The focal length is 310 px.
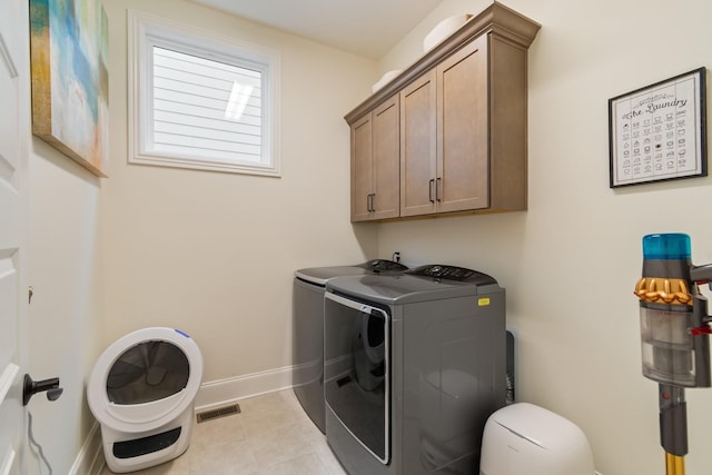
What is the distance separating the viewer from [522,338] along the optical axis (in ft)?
5.57

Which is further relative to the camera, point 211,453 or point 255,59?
point 255,59

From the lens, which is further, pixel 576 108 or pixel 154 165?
pixel 154 165

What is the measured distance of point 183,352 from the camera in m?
1.89

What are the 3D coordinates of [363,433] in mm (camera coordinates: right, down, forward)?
(35, 936, 1486)

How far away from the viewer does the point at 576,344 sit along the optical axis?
57.8 inches

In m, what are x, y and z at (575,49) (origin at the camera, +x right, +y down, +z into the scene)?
(1.03, -0.89, 1.46)

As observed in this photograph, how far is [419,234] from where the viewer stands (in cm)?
248

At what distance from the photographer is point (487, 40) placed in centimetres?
152

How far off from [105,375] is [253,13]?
8.47 ft

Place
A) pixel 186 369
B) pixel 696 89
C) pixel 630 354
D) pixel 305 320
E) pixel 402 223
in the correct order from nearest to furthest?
1. pixel 696 89
2. pixel 630 354
3. pixel 186 369
4. pixel 305 320
5. pixel 402 223

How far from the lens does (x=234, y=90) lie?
2.53 m

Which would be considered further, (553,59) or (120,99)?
(120,99)

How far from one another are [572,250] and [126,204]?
2655 millimetres

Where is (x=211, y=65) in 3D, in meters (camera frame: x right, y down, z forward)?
(-1.14, -1.36, 2.45)

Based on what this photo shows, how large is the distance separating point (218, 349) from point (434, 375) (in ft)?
5.51

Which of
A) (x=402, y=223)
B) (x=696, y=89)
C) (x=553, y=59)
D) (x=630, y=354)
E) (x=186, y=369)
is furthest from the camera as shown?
(x=402, y=223)

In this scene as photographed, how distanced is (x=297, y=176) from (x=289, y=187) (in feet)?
0.39

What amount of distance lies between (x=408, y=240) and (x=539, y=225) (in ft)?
3.62

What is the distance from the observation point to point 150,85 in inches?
86.6

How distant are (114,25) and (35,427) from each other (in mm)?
2329

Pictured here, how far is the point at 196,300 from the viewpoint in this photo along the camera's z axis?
2264 millimetres

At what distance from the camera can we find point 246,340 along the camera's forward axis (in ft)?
7.95
